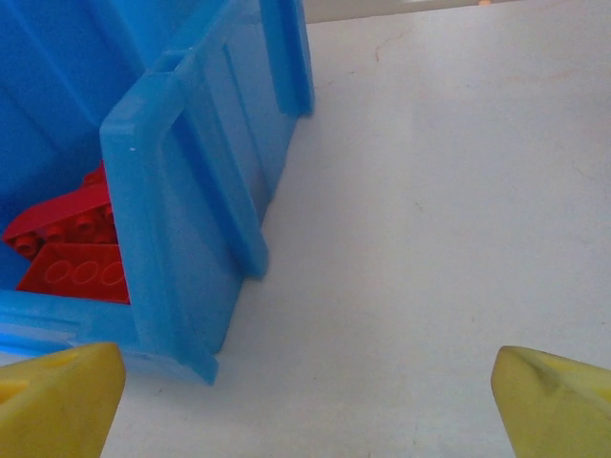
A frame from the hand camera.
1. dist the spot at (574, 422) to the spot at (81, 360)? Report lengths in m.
Around 0.098 m.
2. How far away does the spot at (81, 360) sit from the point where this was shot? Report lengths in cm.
Around 8.0 cm.
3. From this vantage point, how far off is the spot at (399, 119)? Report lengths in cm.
Around 25.2 cm.
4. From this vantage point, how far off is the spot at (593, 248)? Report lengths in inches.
Around 6.7 in.
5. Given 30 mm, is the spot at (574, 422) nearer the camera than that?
No.
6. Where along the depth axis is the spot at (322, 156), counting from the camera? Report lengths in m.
Around 0.241 m.
